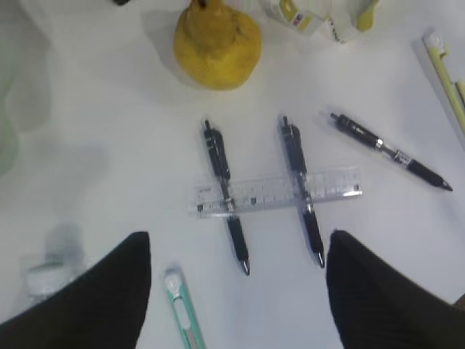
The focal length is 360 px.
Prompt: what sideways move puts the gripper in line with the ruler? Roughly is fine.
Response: right by 10 cm

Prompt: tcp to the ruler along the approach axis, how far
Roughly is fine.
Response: 22 cm

